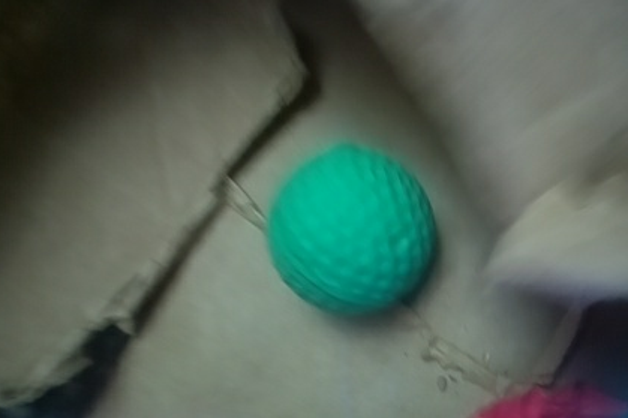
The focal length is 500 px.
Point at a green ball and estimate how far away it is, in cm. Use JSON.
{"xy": [349, 219], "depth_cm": 10.5}
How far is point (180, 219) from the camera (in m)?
0.149
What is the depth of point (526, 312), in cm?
13.2
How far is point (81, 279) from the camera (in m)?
0.154
